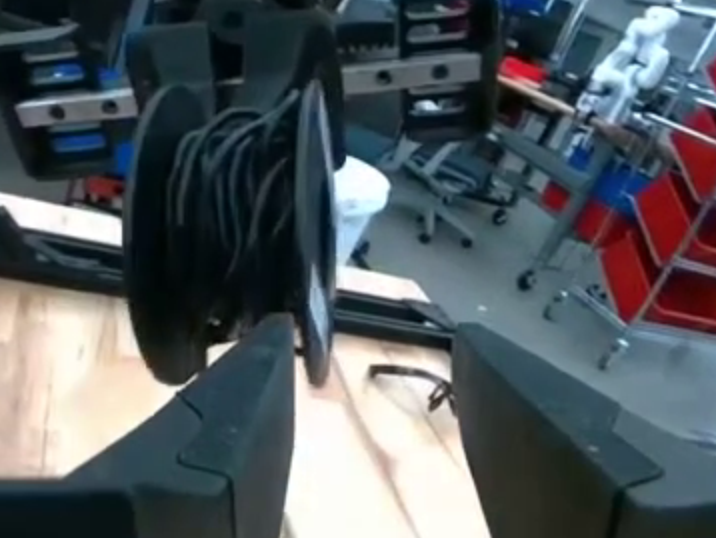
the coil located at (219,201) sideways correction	Left by 31 mm
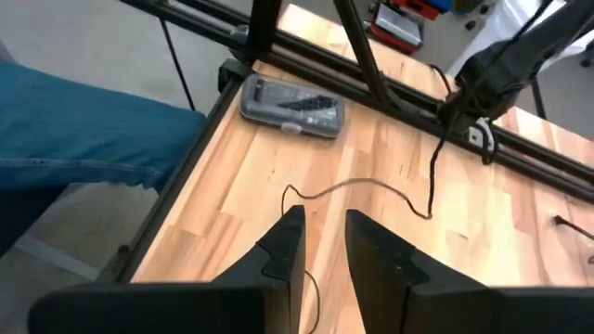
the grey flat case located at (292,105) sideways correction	Left by 20 mm
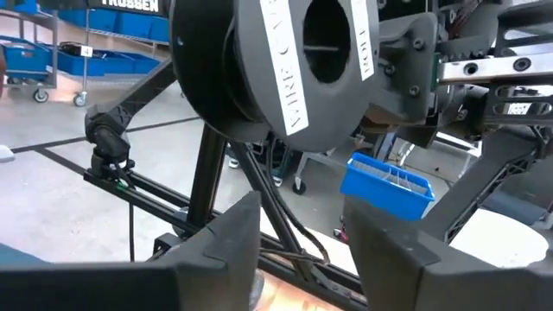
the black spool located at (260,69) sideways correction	Left by 15 mm
